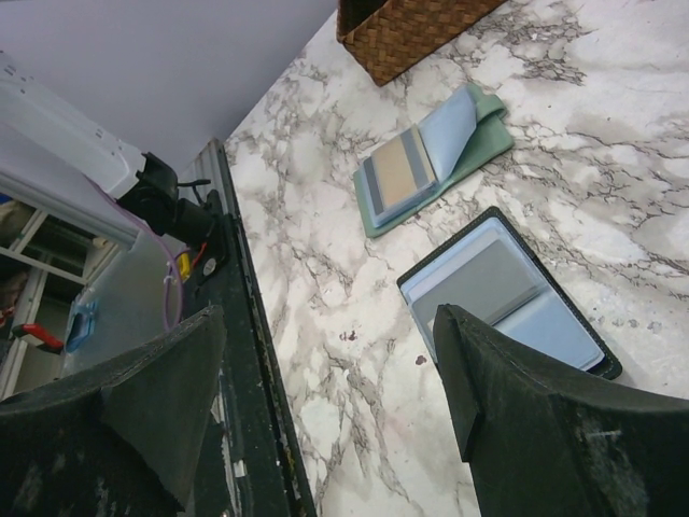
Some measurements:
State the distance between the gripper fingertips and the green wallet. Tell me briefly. Around 28.3 centimetres, I'd say.
